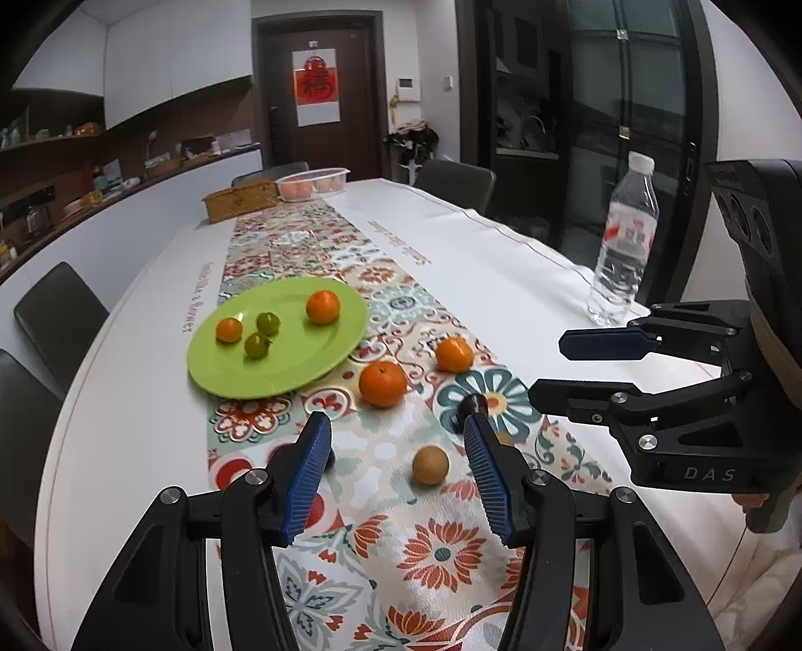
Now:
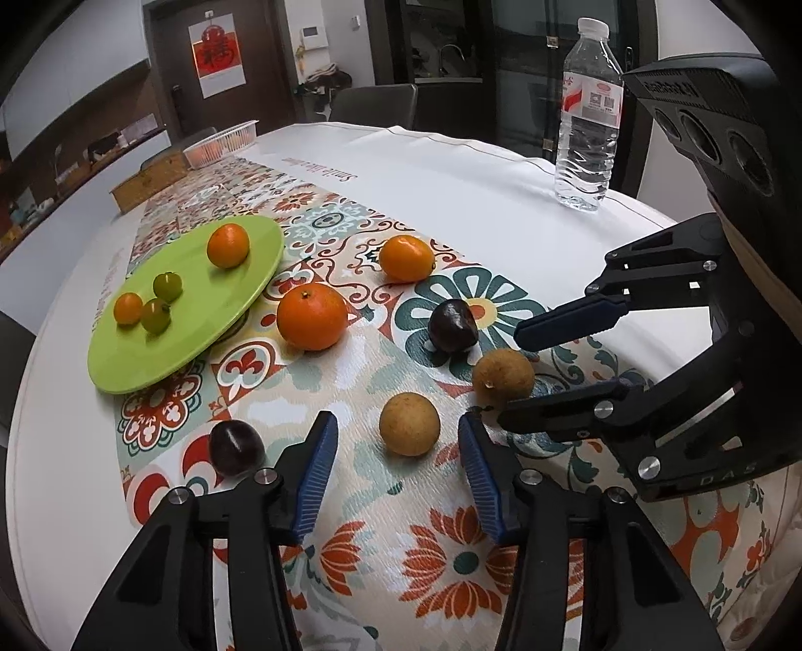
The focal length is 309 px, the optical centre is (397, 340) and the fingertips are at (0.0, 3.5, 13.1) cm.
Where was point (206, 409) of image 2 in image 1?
[293, 426]
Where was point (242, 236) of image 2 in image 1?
[336, 303]
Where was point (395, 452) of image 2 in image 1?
[418, 479]
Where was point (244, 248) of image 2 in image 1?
[335, 313]
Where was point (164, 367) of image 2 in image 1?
[262, 390]
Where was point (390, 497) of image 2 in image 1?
[408, 505]
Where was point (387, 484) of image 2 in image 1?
[407, 498]
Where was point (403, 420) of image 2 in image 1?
[427, 460]
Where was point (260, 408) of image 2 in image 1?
[335, 435]
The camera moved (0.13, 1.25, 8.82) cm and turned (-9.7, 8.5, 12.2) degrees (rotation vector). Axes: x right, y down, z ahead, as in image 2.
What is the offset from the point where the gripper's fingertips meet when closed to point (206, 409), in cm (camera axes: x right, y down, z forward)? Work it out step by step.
Match in image 1: (293, 426)
Lens distortion: too large to triangulate
Depth ≈ 15.4 cm
Right of the camera ≈ -11.3 cm
Down from the camera ≈ 4.1 cm
Offset = (right, down, depth) - fingertips = (-11.3, 4.1, 15.4) - (0.0, 3.5, 13.1) = (-11.3, 0.6, 2.3) cm
Between the fingers? no
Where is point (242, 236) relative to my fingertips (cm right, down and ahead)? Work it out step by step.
Match in image 1: (336, 303)
Lens distortion: too large to triangulate
Depth ≈ 22.8 cm
Right of the camera ≈ -13.2 cm
Down from the camera ≈ -8.9 cm
Offset = (right, down, depth) - fingertips = (-13.2, -8.9, 22.8) - (0.0, 3.5, 13.1) = (-13.2, -12.4, 9.7) cm
Between the fingers? no
